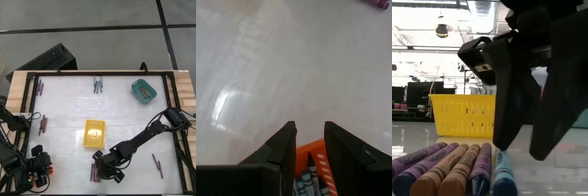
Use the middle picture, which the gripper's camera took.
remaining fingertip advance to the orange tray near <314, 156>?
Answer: 42 mm from the fingertips.
